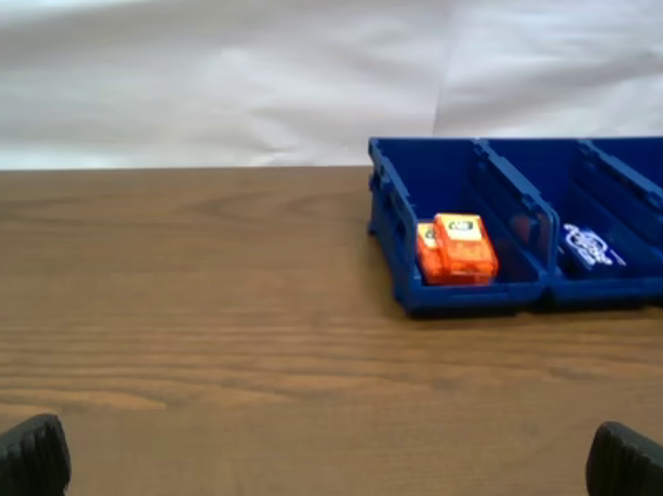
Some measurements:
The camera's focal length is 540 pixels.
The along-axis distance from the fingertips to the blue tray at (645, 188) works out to 320 millimeters.
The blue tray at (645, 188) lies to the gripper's right.
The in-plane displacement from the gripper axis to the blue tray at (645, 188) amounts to 222 millimeters to the right and 60 millimeters down.
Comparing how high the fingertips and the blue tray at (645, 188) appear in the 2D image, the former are lower.
